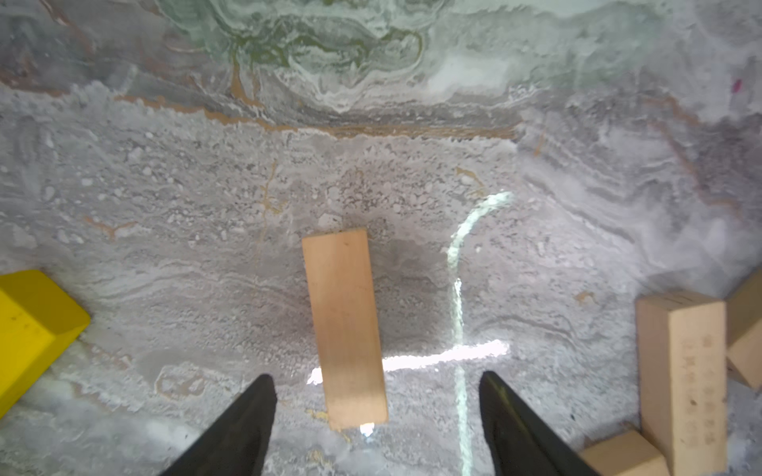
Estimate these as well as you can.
How far in the gripper's pointing direction does the tan wood block at x=343, y=325 lie beyond the fingertips?

15 mm.

Horizontal alignment with the tan wood block at x=343, y=325 requires moving which way, left or right?
A. left B. right

A. left

Teleop check: in the wrist view, should I jog up or down to line up with the tan wood block at x=343, y=325, and how far?

Up 11 mm.

